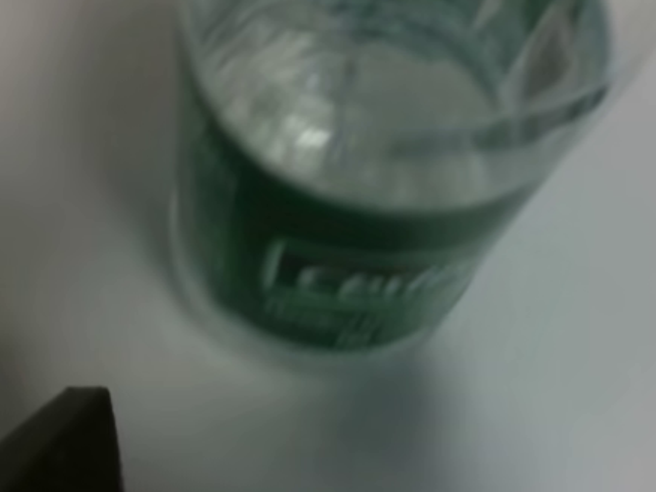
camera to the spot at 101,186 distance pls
approx. 17.1cm

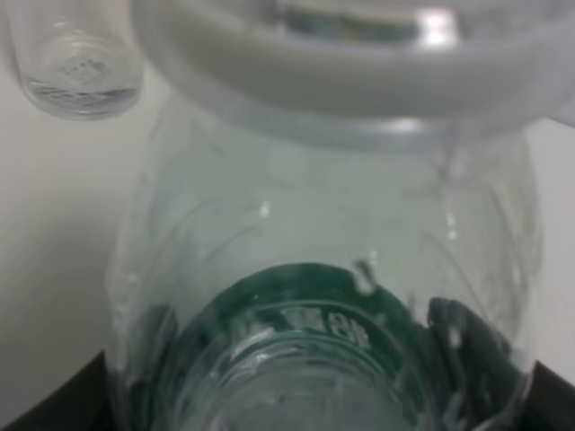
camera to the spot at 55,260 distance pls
approx. 17.5cm

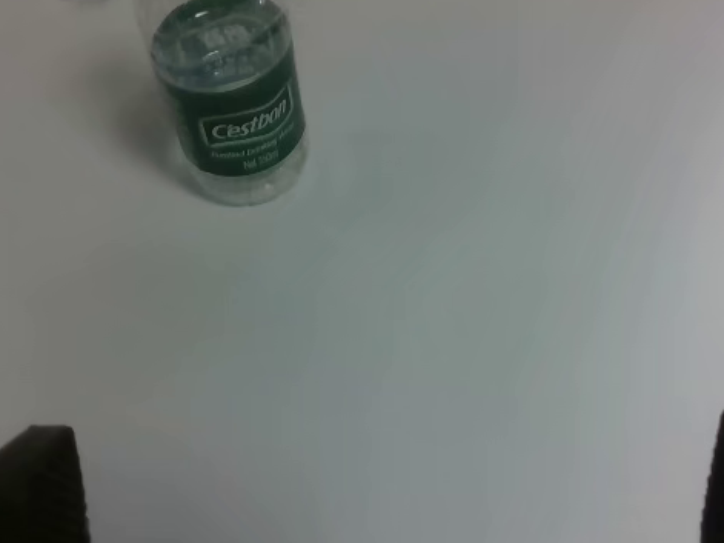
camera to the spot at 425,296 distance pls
approx. 39.3cm

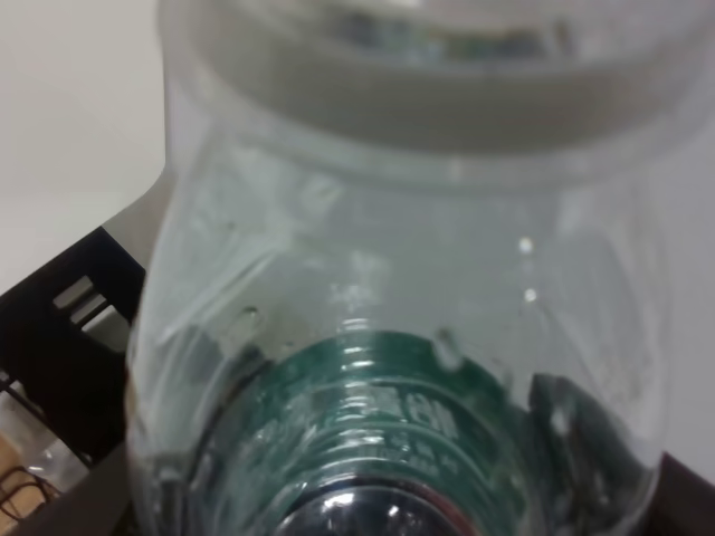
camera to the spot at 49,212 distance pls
approx. 34.9cm

